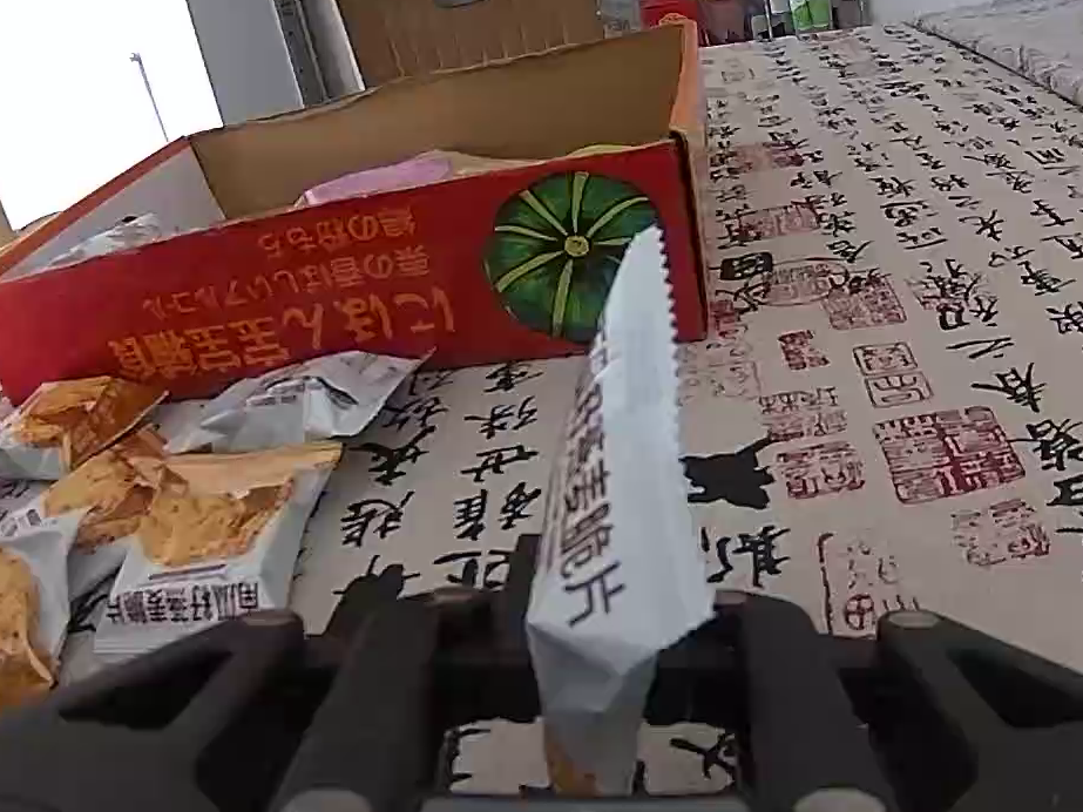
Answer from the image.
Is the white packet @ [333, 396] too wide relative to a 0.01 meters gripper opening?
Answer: Yes
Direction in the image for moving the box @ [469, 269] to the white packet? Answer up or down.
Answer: down
